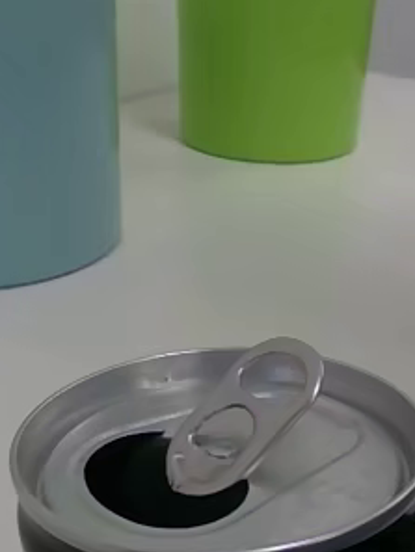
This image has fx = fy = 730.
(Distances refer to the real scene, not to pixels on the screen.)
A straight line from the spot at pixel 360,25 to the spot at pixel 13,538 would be 47.1cm long.
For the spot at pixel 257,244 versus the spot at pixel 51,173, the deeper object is the spot at pixel 257,244.
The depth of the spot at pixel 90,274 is 40.4cm.
